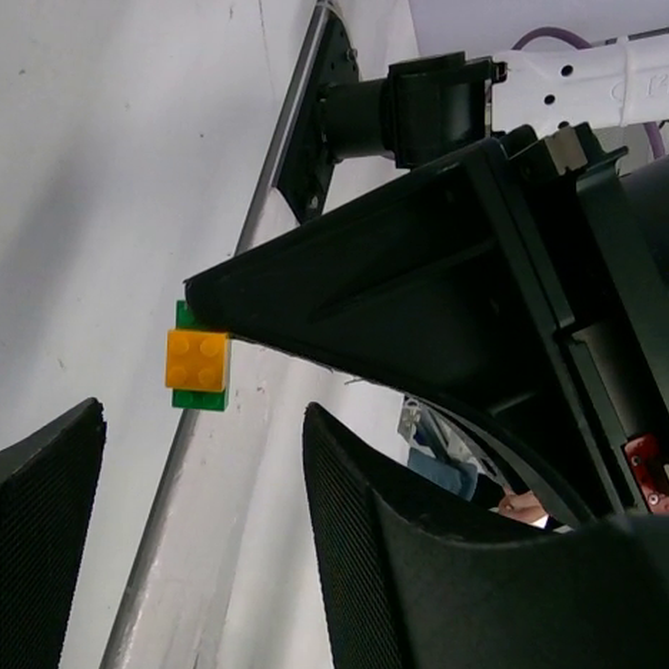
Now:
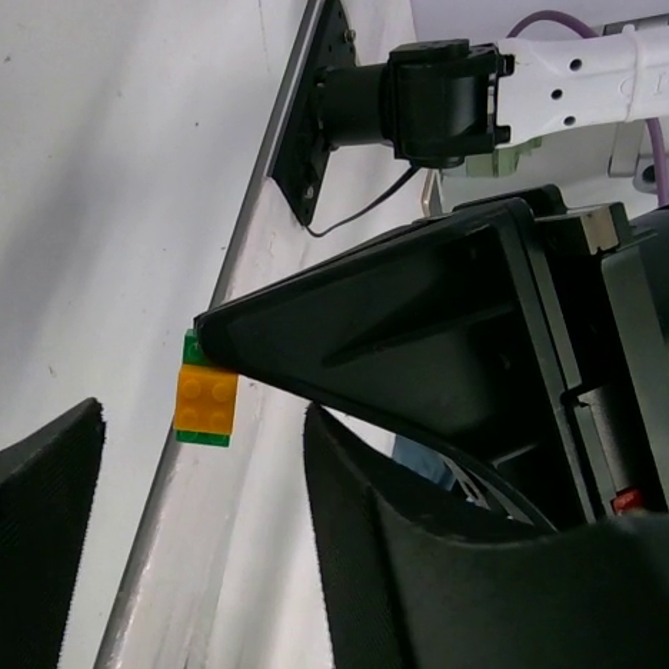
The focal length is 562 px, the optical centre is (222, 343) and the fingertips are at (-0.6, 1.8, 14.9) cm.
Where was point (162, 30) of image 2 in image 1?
[168, 47]
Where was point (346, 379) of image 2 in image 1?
[334, 333]
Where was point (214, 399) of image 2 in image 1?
[203, 355]
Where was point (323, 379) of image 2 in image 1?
[311, 334]
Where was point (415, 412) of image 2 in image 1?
[405, 364]
